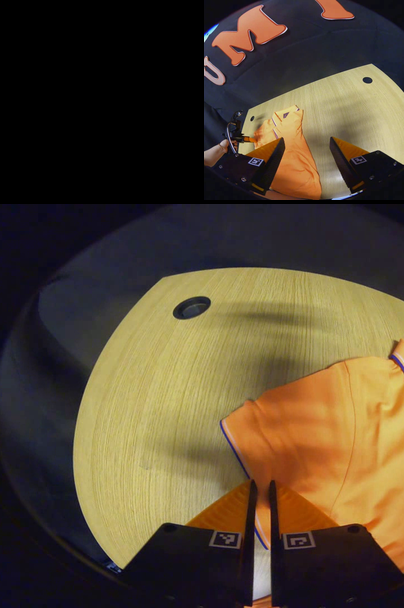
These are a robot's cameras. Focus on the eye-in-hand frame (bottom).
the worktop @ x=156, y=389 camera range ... 20.9 cm
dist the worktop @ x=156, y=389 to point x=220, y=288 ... 20.9 cm
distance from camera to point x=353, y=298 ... 15.8 cm
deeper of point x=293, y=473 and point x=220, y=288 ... point x=220, y=288
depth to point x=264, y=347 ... 17.9 cm
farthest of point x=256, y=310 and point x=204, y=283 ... point x=204, y=283
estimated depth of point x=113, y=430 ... 21.7 cm
